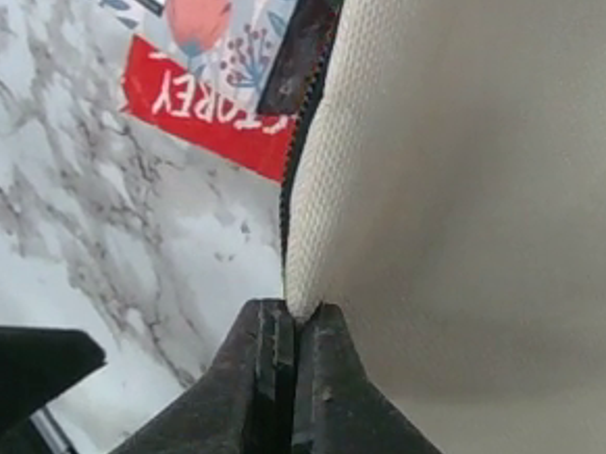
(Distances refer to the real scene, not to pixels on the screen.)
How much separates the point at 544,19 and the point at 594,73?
17 millimetres

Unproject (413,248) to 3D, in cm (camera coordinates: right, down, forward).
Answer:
(2.1, 0.4, 17.5)

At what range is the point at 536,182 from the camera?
0.598ft

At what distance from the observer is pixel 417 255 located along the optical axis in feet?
0.579

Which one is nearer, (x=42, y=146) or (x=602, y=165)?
(x=602, y=165)

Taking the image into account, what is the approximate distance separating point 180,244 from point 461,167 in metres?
0.225

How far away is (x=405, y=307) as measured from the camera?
0.180 metres

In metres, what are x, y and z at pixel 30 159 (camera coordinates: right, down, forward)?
(-0.136, -0.034, 0.457)

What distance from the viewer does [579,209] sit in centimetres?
18.5

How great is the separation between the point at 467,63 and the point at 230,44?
0.145m

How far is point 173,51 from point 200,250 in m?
0.096

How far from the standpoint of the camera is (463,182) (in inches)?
6.90

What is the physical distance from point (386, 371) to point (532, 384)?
38 mm

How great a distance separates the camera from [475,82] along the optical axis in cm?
16.5

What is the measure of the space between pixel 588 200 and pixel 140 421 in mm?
280

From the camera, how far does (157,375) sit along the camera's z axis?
0.403 metres

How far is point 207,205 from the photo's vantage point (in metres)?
0.369

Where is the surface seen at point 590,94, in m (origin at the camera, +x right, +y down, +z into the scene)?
(0.057, -0.026, 0.177)

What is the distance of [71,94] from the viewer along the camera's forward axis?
16.82 inches
